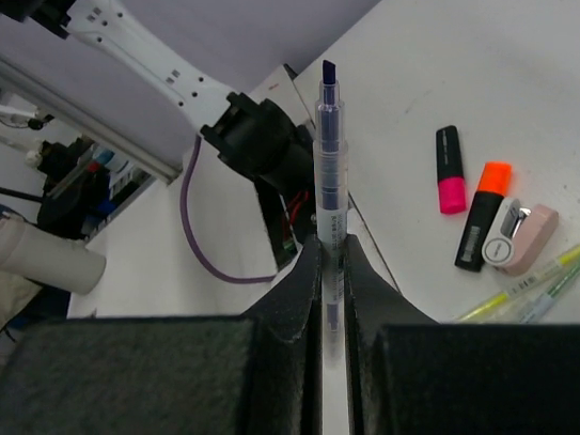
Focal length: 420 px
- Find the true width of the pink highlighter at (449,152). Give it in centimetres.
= 2.6
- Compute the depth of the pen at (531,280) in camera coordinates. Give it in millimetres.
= 333
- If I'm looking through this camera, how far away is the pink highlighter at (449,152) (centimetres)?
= 43.2
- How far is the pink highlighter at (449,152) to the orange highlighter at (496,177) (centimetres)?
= 6.2
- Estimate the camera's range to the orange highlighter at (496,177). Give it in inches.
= 15.2
